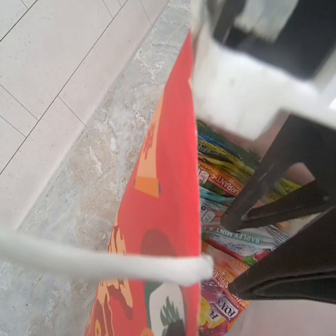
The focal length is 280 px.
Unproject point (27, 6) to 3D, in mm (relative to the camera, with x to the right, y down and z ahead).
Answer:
(-238, -258, 495)

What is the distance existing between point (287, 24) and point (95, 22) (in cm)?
62.5

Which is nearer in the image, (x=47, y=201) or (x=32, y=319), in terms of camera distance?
(x=32, y=319)

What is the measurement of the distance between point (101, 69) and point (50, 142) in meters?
0.191

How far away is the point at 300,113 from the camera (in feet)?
0.253

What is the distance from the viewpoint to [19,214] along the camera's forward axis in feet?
1.769

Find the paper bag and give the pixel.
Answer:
(165, 177)

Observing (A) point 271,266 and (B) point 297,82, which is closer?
(B) point 297,82

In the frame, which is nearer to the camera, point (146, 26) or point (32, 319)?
point (32, 319)

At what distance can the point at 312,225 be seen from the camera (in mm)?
118

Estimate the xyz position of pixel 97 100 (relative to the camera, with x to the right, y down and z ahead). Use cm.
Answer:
(-15.8, -14.2, 64.4)

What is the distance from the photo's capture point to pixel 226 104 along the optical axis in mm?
82

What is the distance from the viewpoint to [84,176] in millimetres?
519

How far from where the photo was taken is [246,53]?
0.073 metres

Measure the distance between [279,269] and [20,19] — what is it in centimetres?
54.7

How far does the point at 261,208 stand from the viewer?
0.158 meters

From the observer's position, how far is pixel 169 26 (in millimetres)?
672

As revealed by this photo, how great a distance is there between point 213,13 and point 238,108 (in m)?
0.025
